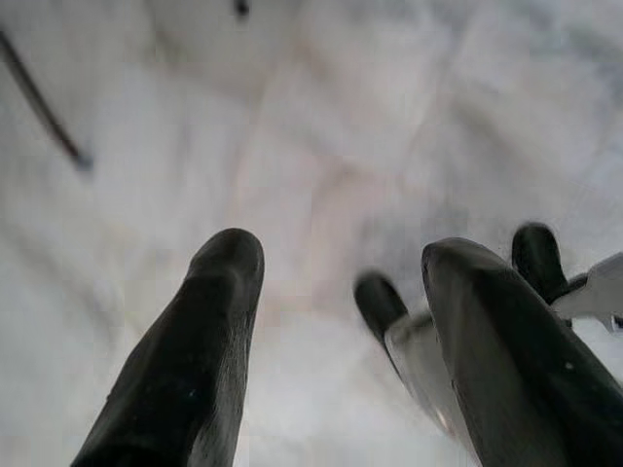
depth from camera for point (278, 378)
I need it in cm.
65.3 centimetres
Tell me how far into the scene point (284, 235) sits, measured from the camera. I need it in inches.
26.0 inches
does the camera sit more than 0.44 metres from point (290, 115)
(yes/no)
yes
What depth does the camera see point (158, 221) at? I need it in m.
0.676 metres
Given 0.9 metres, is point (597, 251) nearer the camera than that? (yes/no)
yes
